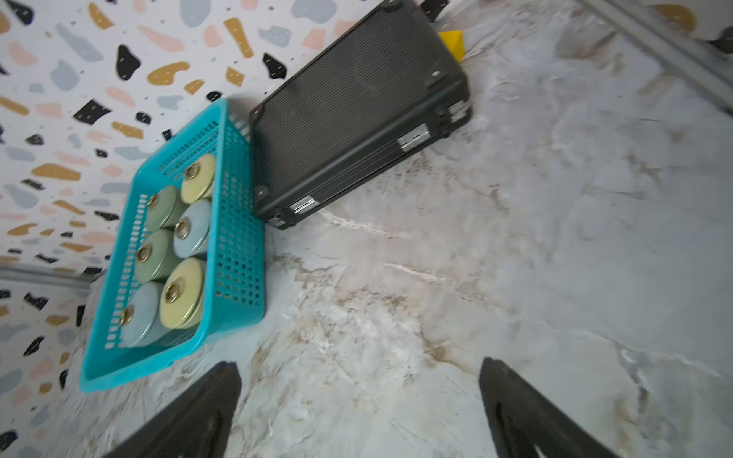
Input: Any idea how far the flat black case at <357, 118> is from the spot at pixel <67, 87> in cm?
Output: Around 41.9 centimeters
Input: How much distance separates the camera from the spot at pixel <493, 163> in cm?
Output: Around 27.0 centimeters
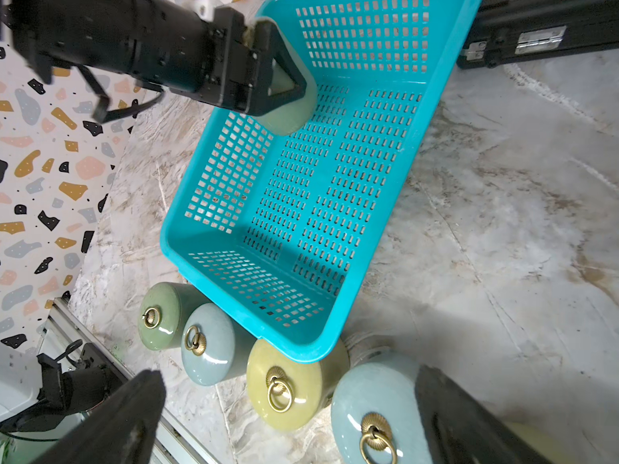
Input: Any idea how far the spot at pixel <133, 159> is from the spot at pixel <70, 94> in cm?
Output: Around 19.2 centimeters
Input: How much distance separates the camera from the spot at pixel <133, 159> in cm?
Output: Around 61.1 centimeters
